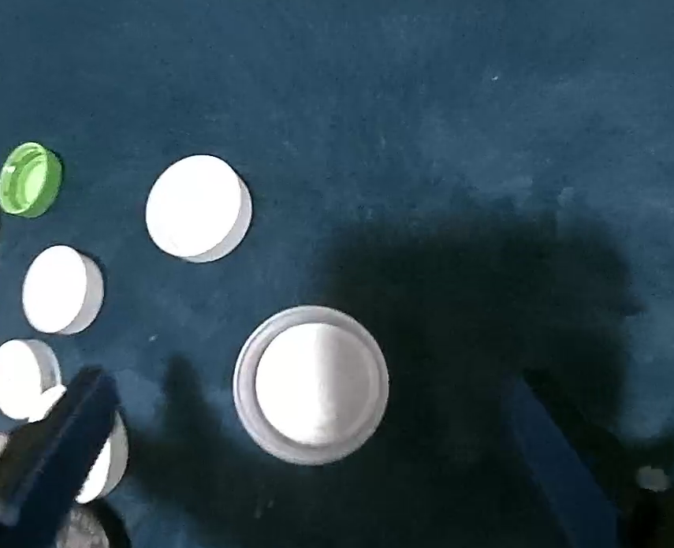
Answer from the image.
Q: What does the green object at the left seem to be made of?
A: It seems to be made of plastic.
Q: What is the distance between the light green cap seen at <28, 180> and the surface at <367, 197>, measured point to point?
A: I'd say 135mm.
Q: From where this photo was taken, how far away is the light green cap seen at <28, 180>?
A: 164mm from the camera.
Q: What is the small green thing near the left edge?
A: It looks like a bottle cap.
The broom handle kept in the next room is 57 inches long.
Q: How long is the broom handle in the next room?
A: The broom handle is 57 inches long.
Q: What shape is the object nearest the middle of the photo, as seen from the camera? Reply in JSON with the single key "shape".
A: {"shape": "circle"}
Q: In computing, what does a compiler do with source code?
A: Translates it into machine code
